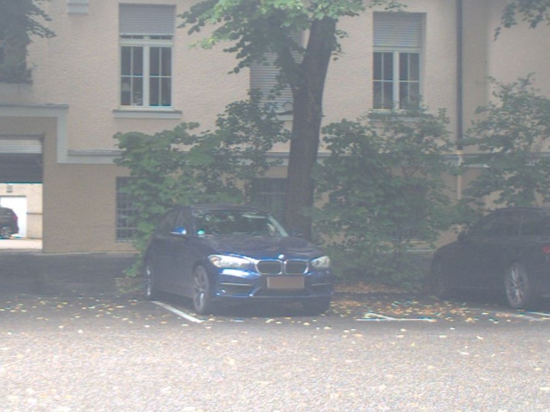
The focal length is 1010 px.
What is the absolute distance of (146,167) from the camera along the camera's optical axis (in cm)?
1665

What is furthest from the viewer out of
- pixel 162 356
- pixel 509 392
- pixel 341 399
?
pixel 162 356

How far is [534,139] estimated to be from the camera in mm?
20265

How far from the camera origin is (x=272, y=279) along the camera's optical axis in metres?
12.6

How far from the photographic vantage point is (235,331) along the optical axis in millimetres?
10958

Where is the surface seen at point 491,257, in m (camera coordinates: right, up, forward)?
(3.21, -0.73, 15.57)

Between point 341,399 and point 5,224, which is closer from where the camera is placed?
point 341,399

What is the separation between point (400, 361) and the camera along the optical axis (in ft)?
29.5

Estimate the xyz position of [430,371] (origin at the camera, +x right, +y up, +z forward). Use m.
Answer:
(1.28, -1.32, 8.64)

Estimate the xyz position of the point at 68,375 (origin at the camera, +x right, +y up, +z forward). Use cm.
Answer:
(-163, -129, 789)

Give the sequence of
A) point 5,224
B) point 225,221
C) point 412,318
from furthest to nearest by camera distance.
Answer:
point 5,224 > point 225,221 > point 412,318

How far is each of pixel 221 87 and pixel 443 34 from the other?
18.6 ft

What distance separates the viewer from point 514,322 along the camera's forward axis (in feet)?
40.8

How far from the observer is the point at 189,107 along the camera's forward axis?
923 inches

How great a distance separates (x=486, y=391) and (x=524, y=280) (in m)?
7.09

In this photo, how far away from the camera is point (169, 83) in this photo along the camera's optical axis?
78.8 feet

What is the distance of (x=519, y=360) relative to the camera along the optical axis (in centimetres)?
925

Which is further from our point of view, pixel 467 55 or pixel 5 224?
pixel 5 224

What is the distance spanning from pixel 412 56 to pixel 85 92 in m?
8.26

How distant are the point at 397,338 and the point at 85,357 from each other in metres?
3.37

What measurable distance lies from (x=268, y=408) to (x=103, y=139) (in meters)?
16.7

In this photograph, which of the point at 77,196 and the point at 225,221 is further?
the point at 77,196

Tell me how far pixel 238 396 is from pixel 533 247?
801 centimetres
